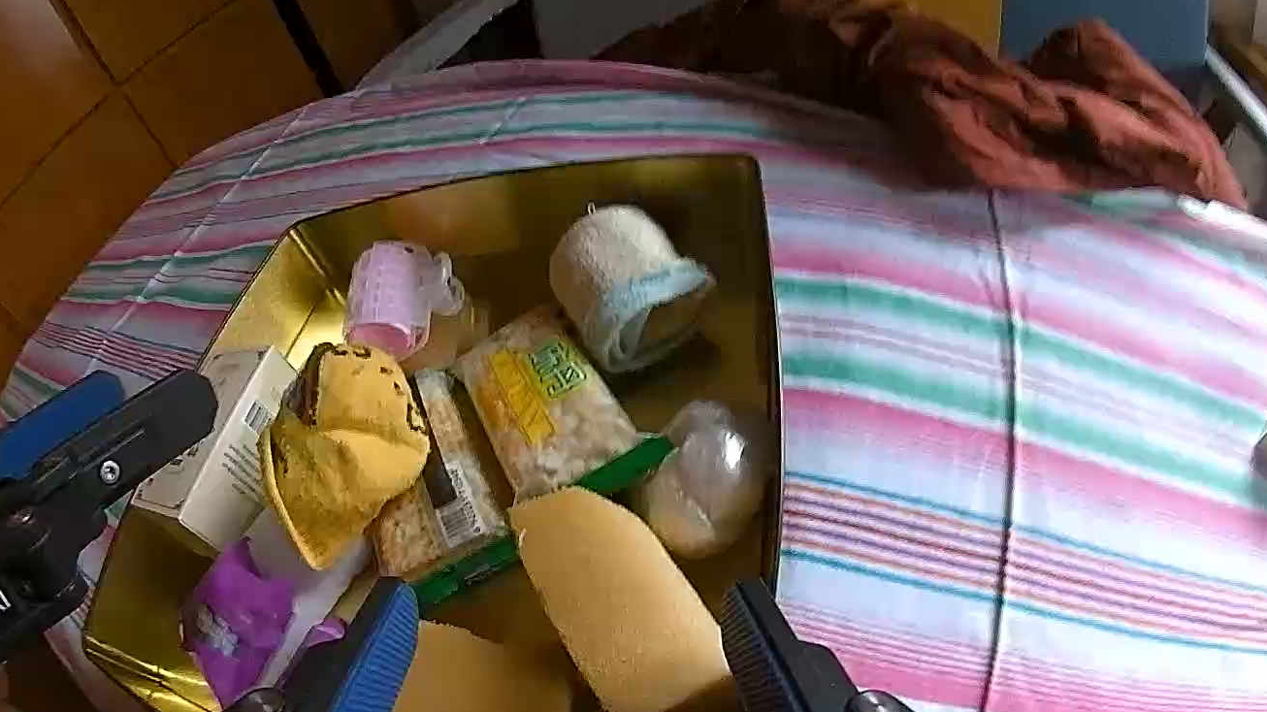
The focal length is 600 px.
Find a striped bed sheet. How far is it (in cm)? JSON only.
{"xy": [1025, 394], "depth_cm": 20.2}
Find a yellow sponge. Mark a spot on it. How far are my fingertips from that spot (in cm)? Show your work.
Where the fingertips would meet: at (572, 590), depth ~ 12.9 cm
Yellow sponge: at (642, 639), depth ~ 13.4 cm
Ahead = object depth - fingertip depth = 13.4 - 12.9 = 0.5 cm
Right of the fingertips ~ 1.7 cm
Down from the fingertips ~ 1.4 cm
Total distance = sqrt(ahead**2 + right**2 + down**2) = sqrt(0.5**2 + 1.7**2 + 1.4**2) = 2.3 cm
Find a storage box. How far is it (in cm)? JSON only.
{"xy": [206, 491], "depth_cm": 22.4}
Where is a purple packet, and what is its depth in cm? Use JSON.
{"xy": [239, 613], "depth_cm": 17.6}
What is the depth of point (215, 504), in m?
0.230
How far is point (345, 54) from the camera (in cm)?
105.3
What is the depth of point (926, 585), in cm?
17.6
